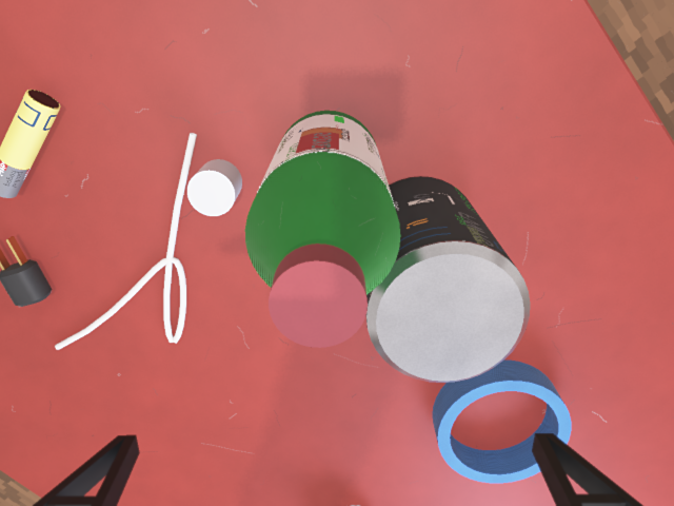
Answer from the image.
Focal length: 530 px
the can seen at (x=445, y=289) depth	232 millimetres
Euclidean distance the surface at (x=401, y=178) to the battery seen at (x=21, y=143)	221 millimetres
nearest to cam (the battery seen at (x=21, y=143)|the bottle seen at (x=323, y=220))	the bottle
distance from camera to the charger seen at (x=21, y=275)	333 millimetres
Euclidean distance the charger seen at (x=21, y=275) to the bottle seen at (x=323, y=220)	250 millimetres
